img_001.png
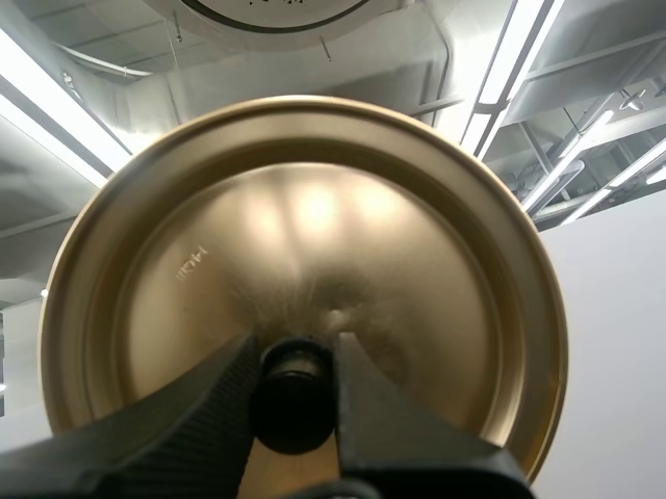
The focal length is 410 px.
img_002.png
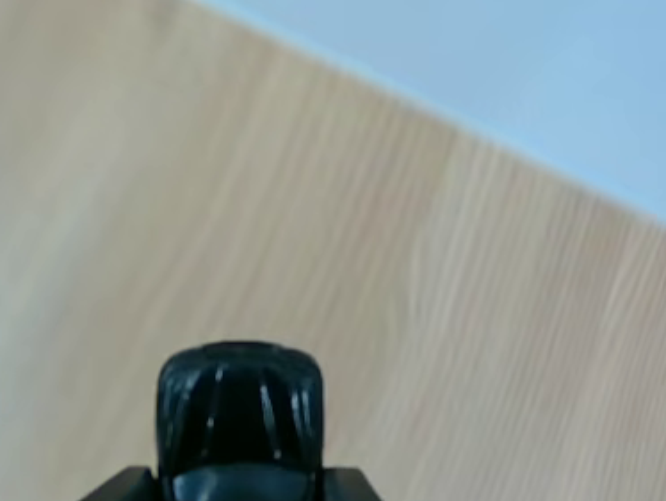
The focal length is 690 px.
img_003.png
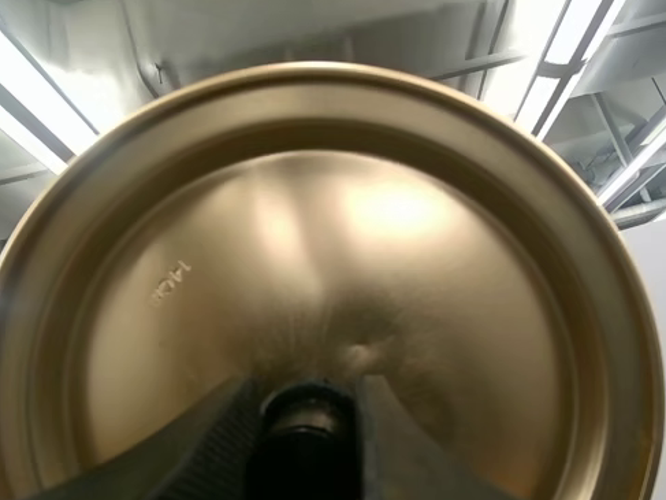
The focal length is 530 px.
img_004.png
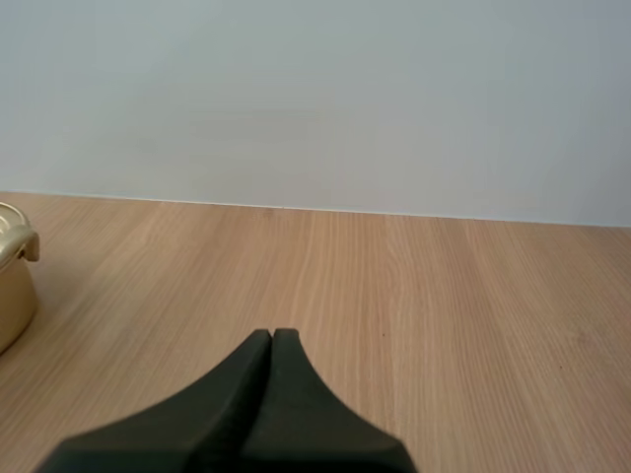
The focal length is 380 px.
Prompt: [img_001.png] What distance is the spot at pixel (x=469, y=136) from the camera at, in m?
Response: 2.33

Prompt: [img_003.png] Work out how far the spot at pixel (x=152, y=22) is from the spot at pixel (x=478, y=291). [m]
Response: 2.02

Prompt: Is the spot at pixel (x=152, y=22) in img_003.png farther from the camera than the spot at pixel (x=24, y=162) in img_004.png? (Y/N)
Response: Y

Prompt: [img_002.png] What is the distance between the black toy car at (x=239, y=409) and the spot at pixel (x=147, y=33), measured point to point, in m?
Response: 0.22

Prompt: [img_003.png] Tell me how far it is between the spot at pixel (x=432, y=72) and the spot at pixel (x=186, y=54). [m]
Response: 0.95

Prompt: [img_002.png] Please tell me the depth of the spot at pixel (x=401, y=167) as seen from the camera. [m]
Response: 0.29

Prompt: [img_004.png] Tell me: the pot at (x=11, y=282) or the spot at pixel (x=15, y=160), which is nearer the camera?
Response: pot at (x=11, y=282)

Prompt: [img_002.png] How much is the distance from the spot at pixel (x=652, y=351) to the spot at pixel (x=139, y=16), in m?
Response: 0.25

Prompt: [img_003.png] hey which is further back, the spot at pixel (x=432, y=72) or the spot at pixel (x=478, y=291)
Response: spot at pixel (x=432, y=72)

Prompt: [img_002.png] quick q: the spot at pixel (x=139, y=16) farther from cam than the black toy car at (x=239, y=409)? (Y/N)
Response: Y

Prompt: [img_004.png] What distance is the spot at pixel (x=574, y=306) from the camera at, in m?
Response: 0.31

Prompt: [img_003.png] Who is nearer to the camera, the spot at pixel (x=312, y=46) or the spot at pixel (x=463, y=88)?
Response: spot at pixel (x=312, y=46)

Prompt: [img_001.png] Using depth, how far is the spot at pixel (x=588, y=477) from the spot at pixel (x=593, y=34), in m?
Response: 2.33

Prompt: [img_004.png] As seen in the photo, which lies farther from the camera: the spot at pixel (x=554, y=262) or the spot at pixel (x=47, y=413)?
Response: spot at pixel (x=554, y=262)

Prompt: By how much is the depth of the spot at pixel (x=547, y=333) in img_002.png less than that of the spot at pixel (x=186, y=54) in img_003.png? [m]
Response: 1.62

